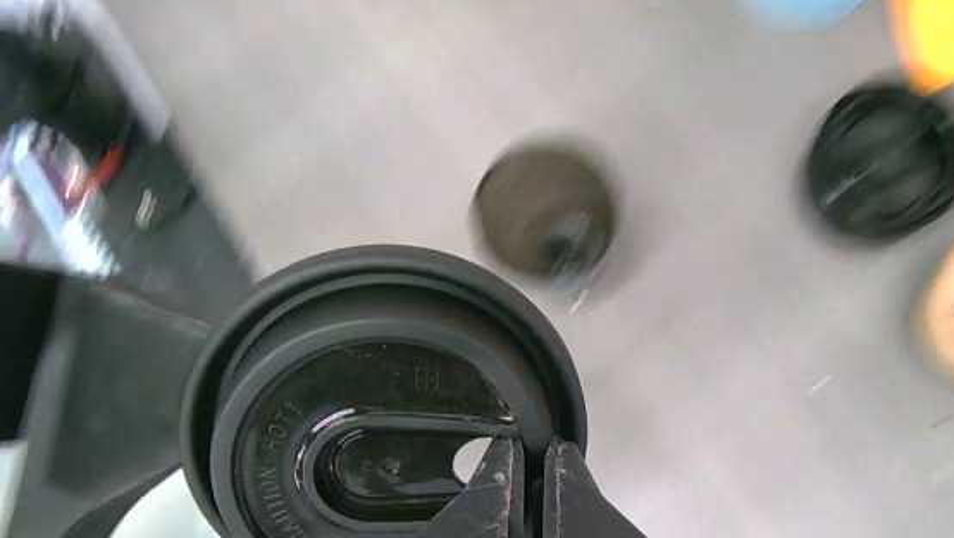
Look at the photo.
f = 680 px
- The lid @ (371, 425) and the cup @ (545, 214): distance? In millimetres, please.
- 264 millimetres
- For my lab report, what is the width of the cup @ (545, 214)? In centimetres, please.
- 8.6 centimetres
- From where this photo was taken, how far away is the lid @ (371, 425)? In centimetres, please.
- 14.1 centimetres
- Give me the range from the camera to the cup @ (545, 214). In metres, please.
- 0.383 metres
